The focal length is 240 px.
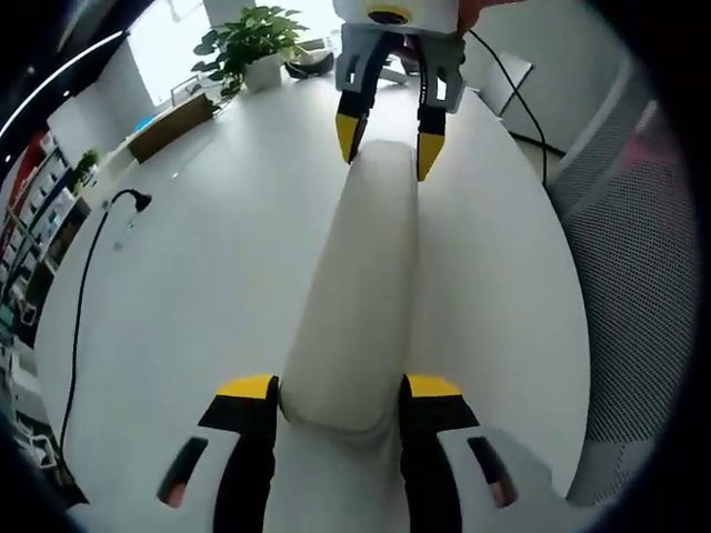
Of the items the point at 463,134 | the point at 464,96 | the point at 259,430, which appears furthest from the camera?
the point at 464,96

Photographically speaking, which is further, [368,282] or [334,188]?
[334,188]

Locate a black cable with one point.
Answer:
(83, 278)

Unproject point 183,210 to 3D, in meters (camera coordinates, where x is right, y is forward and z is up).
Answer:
(-0.216, 0.249, 0.076)

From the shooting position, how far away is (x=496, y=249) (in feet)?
0.529

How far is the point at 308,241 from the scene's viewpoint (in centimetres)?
18.7

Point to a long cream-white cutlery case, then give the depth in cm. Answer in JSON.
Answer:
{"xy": [361, 278], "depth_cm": 11.9}

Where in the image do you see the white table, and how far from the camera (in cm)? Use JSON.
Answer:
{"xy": [189, 278], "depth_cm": 18.5}

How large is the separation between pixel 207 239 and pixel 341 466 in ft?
0.750

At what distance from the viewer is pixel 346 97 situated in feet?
0.516

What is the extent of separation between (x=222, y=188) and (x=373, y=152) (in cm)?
19.6

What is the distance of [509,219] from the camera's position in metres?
0.176

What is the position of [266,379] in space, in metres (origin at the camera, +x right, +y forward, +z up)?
(-0.039, 0.100, -0.054)

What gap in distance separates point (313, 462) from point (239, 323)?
10.8cm

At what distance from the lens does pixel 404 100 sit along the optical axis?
1.180 feet

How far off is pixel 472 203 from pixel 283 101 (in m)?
0.504

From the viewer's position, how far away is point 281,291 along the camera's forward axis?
165 millimetres

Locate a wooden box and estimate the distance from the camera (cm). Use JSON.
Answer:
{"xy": [172, 126], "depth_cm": 47.1}

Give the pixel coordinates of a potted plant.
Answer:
(247, 50)

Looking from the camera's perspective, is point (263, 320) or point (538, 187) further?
point (538, 187)

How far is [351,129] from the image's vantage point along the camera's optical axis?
0.570 ft

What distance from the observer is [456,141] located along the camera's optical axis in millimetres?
255
